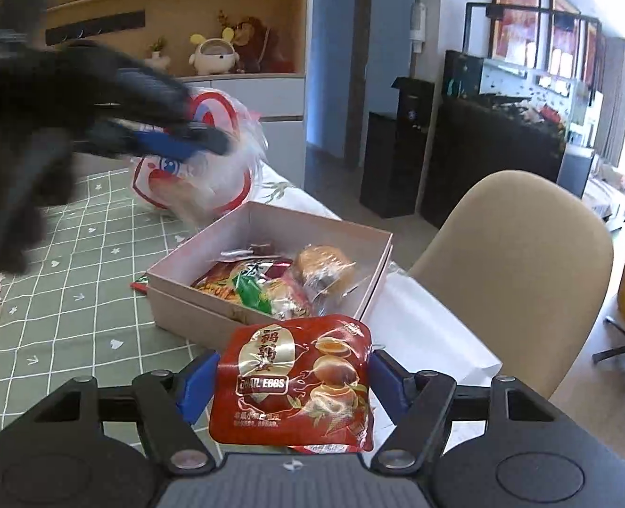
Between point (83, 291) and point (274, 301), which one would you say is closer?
point (274, 301)

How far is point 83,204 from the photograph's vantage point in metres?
0.593

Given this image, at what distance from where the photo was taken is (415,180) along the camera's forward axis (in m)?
2.439

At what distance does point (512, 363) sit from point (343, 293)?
0.407 m

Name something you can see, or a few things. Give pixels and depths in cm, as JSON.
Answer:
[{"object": "red foil quail-egg pouch", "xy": [295, 385], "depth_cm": 11.7}, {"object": "worktop", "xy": [67, 293], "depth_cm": 36.3}, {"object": "open pale pink cardboard box", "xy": [194, 303], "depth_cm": 29.3}]

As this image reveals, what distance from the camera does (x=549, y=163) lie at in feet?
4.877

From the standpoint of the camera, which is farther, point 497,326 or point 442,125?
point 442,125

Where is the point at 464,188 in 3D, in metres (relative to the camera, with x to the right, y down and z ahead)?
(0.992, -0.431, 2.115)

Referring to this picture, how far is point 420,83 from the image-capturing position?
6.819ft

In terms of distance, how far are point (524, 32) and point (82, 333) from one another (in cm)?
337.9

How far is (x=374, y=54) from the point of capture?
273.1 centimetres

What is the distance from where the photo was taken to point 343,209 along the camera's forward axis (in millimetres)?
2548

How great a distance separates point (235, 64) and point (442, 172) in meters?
1.533

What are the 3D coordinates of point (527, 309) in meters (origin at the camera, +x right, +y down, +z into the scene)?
(0.383, 0.092, 0.534)

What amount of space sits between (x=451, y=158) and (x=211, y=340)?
2.230 m

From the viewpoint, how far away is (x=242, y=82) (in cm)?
135.4

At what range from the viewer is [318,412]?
0.364ft

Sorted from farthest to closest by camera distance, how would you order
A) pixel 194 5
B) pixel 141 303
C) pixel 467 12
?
pixel 467 12
pixel 194 5
pixel 141 303
